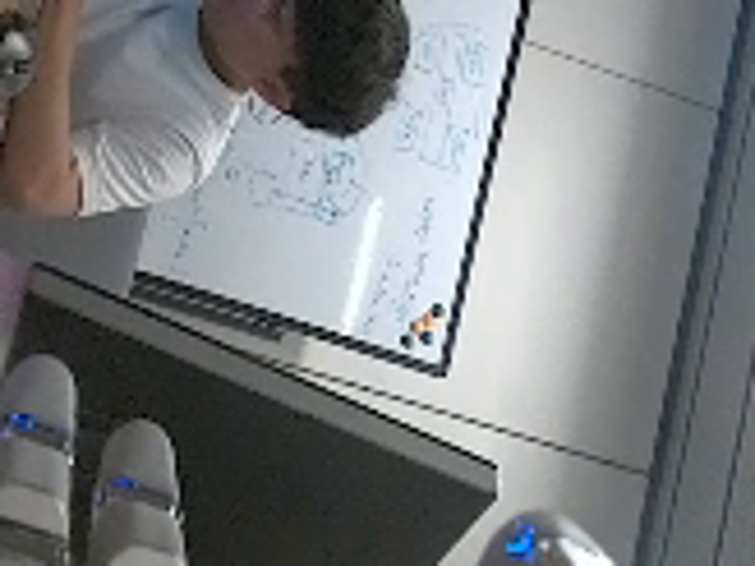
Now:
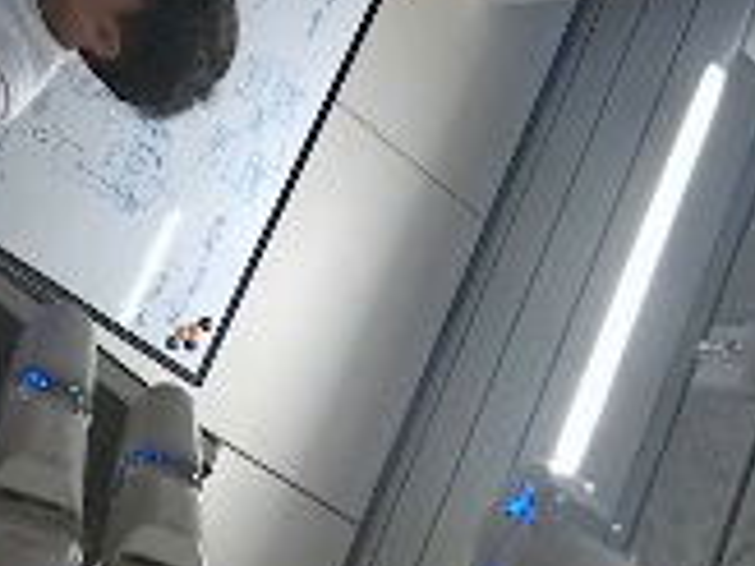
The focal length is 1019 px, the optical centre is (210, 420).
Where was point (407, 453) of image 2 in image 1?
[686, 385]
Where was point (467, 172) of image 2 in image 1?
[685, 67]
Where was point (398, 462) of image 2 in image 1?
[677, 398]
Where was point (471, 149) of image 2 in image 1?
[685, 41]
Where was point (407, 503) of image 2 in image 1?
[699, 440]
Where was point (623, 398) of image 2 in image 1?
out of view
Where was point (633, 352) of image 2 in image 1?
out of view
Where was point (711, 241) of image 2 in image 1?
out of view
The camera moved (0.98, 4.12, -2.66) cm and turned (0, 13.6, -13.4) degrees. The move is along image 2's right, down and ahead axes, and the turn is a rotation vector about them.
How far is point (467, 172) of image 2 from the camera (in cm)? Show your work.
Same point in image 1: (685, 67)
Lens distortion: small, but non-square pixels can throw off triangulation
Depth: about 280.7 cm
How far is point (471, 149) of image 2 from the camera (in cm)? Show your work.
Same point in image 1: (685, 41)
Lens distortion: small, but non-square pixels can throw off triangulation
Depth: about 281.2 cm
